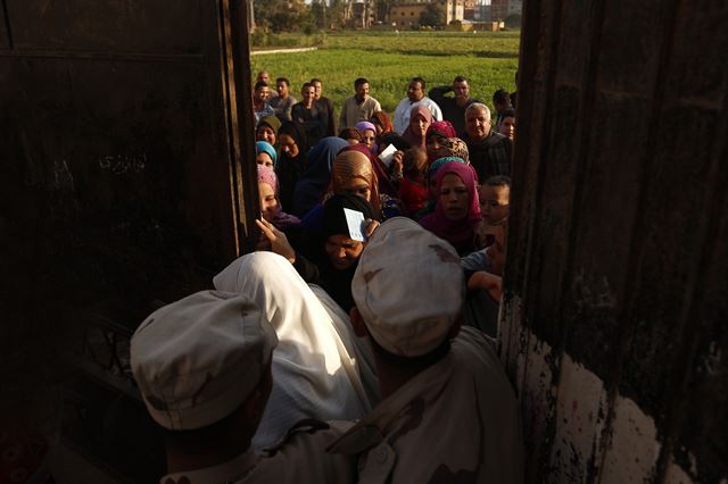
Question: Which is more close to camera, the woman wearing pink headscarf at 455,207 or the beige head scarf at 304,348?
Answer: The nearer one is the beige head scarf.

